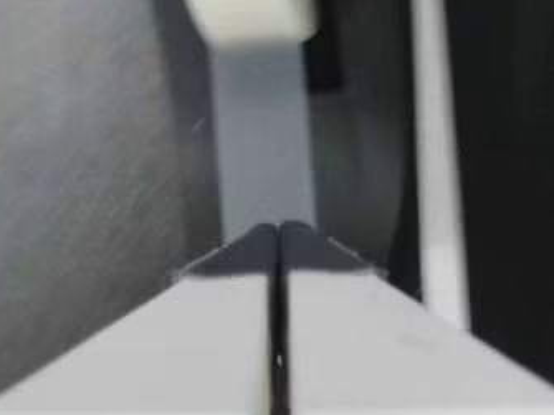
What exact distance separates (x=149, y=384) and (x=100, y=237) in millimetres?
203

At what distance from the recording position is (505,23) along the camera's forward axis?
24.1cm

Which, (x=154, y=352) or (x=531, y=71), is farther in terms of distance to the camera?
(x=531, y=71)

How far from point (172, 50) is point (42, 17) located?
0.036 metres

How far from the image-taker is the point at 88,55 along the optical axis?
0.868 feet

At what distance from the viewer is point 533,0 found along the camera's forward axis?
23.9 cm

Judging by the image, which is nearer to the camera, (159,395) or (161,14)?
(159,395)

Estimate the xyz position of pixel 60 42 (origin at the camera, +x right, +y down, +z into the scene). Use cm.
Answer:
(-5.4, -4.1, 26.6)

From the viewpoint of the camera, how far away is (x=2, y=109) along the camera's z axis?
0.273 meters

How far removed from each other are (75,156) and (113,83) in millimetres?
22

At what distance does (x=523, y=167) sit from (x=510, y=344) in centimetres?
4.3

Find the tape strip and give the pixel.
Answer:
[262, 151]

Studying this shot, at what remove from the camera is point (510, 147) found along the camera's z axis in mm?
245

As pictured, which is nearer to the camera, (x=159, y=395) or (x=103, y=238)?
(x=159, y=395)

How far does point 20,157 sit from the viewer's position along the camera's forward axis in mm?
275

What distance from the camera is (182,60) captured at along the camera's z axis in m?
0.257

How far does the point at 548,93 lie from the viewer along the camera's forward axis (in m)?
0.241

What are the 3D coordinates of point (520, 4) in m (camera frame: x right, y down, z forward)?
(0.054, -0.046, 0.239)
